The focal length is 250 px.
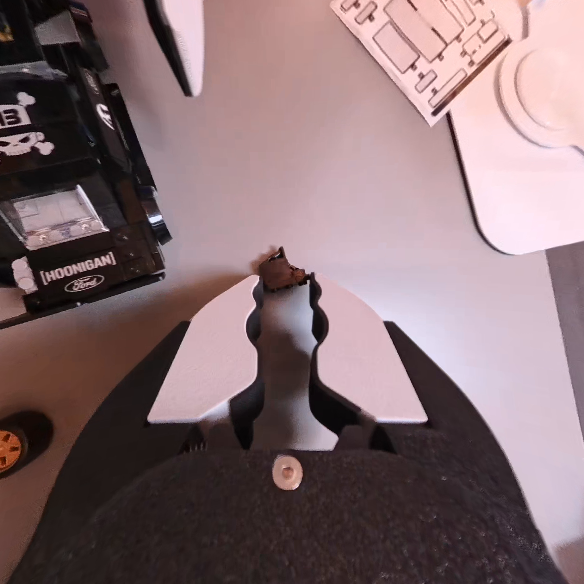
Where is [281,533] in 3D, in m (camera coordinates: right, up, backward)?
(-0.002, -0.040, -0.042)

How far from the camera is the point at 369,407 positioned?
2.57 inches

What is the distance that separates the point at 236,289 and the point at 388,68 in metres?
0.189

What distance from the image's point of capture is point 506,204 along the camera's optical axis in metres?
0.185

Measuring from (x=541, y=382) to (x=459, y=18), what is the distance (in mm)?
256

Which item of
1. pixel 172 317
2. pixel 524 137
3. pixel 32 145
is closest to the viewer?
pixel 32 145

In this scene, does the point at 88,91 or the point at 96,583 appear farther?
the point at 88,91

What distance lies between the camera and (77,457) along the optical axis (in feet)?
0.179

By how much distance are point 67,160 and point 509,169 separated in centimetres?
26.4

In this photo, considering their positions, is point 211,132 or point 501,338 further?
point 501,338

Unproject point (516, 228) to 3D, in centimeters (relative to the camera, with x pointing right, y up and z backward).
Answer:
(15.9, 4.5, -18.5)

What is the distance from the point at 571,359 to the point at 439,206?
0.485 feet

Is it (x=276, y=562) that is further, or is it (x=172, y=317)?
(x=172, y=317)

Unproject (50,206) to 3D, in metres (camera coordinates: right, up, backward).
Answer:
(-0.101, 0.036, -0.105)

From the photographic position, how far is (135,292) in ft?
0.446

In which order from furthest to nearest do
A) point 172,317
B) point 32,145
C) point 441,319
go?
1. point 441,319
2. point 172,317
3. point 32,145

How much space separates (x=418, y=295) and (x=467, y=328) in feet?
0.138

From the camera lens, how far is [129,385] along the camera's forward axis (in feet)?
0.229

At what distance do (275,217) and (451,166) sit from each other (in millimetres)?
133

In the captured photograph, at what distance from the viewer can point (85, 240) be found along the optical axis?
0.109 m

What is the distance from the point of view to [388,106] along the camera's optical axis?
0.178m

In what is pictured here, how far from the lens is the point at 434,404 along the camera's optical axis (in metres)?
0.066

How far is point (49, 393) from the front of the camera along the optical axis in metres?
0.124
